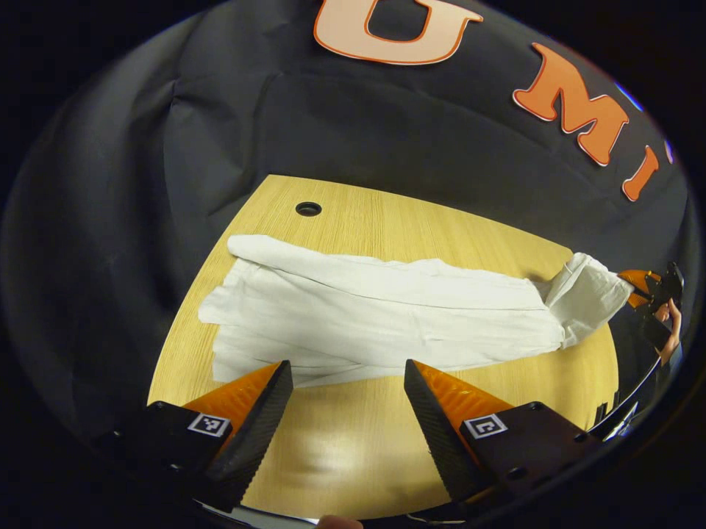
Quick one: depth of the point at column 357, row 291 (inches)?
Approximately 13.2 inches.
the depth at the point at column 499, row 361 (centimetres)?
Approximately 29.3 centimetres.
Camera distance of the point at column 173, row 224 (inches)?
Approximately 16.6 inches.
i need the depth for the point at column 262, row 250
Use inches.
Approximately 12.7 inches.
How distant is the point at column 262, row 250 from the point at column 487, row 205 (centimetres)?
Approximately 56.2 centimetres.
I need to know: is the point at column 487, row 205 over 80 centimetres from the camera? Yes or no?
No.
